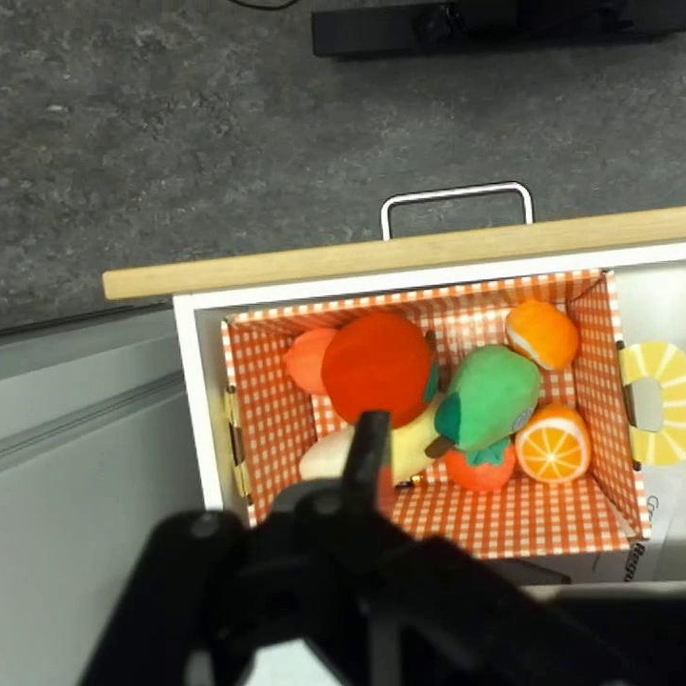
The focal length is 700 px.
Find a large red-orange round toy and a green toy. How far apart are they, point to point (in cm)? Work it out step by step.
Large red-orange round toy: at (377, 353), depth ≈ 46.1 cm
Green toy: at (488, 406), depth ≈ 48.3 cm
Difference across the image ≈ 8.3 cm
Depth difference = 48.3 - 46.1 = 2.2 cm
Distance = sqrt(difference across the image^2 + depth difference^2) = sqrt(8.3^2 + 2.2^2) = 8.6 cm
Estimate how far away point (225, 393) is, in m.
0.507
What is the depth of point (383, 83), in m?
1.262
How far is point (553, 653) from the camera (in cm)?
7.5
